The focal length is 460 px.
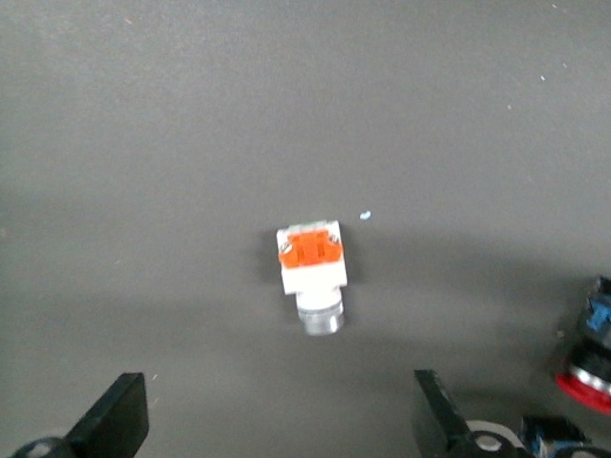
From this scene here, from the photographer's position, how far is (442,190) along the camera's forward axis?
0.278m

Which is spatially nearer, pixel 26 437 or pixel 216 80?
pixel 216 80

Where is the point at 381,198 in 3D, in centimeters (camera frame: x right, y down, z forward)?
(4.7, -1.9, 27.9)

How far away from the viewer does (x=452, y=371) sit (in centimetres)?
30.2

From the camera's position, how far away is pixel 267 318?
0.295 metres

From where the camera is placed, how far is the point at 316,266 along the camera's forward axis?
0.847ft

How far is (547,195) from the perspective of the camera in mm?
279

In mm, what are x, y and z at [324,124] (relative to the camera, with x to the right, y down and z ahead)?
(11, -62, 271)

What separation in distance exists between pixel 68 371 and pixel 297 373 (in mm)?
153

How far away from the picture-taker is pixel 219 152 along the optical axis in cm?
27.4

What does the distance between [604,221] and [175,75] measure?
278 mm

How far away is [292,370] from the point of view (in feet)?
0.991

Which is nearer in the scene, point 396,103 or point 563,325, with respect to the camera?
point 396,103

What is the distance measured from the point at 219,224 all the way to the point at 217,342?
3.12 inches

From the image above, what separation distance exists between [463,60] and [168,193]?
7.61 inches

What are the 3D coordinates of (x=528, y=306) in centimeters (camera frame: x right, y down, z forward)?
(14.5, 5.0, 29.3)

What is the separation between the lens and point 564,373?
0.294 meters

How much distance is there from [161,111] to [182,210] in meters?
0.060

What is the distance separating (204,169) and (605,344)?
26.4cm

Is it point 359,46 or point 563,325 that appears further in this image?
point 563,325

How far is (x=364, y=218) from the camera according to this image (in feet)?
0.924
